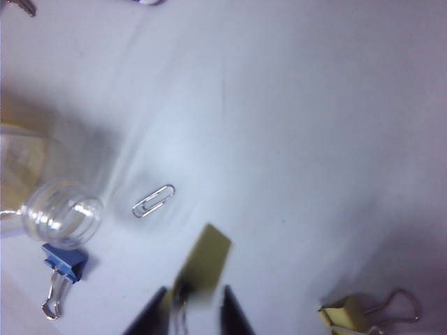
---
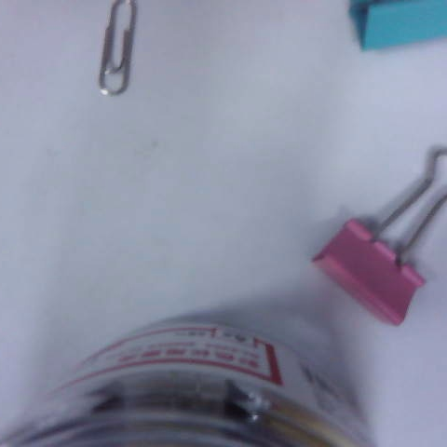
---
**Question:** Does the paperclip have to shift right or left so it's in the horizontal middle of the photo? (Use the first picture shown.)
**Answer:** right

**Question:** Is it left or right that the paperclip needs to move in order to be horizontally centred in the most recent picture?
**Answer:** right

